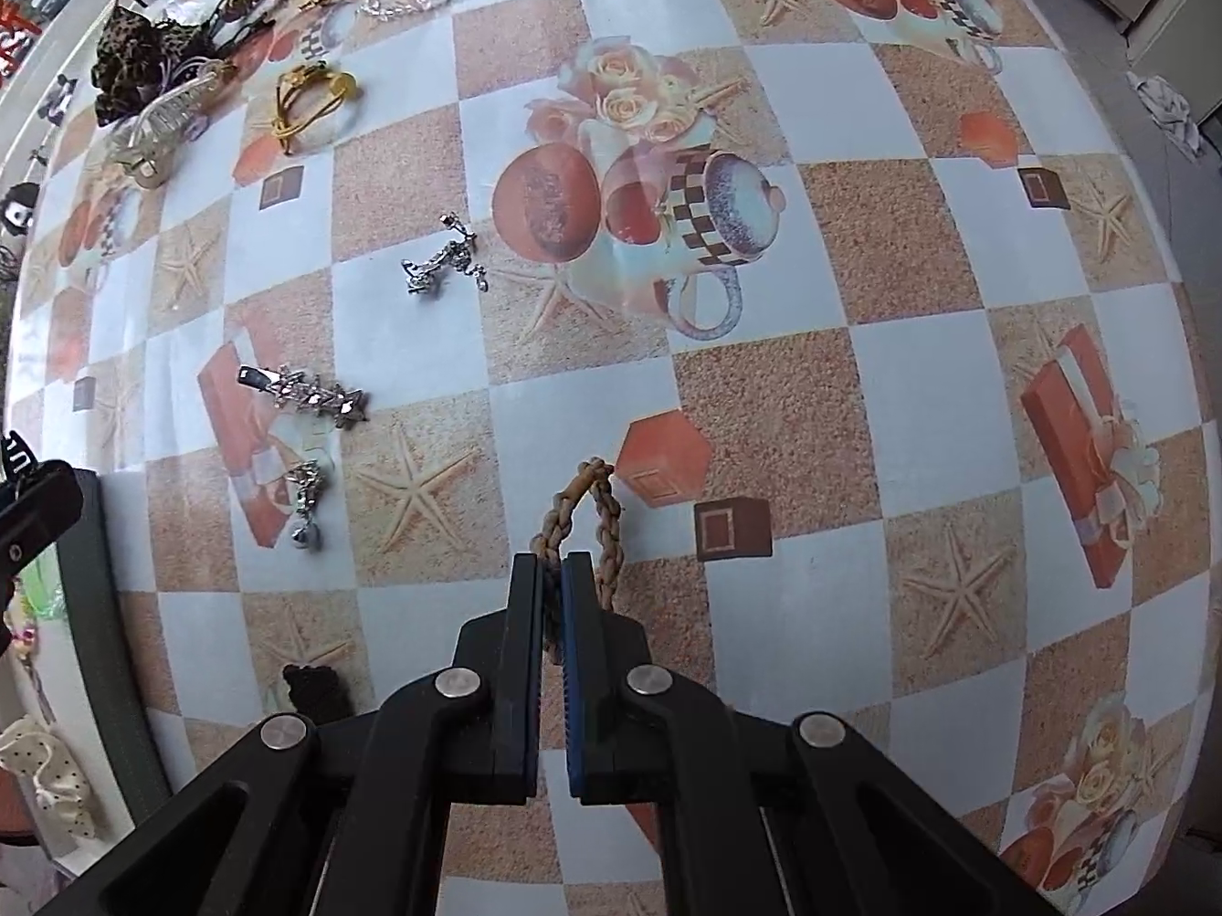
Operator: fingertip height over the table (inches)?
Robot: About 2.3 in
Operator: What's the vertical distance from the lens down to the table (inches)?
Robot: About 7.4 in
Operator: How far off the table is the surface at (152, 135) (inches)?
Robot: About 0.8 in
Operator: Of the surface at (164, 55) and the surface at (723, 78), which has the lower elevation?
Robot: The surface at (723, 78)
